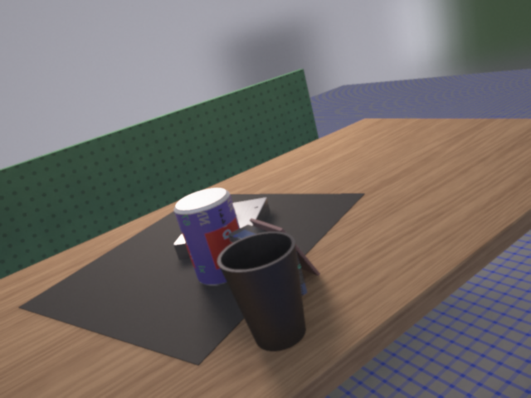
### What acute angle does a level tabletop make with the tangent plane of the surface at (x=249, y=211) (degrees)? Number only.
0

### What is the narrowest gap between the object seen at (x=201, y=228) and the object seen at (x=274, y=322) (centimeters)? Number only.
9.7

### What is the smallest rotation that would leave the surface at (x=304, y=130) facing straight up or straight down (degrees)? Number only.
90

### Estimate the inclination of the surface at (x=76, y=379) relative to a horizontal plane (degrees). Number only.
0

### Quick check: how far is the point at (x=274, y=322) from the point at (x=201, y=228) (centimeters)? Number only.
17.5

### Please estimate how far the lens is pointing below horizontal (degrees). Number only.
19

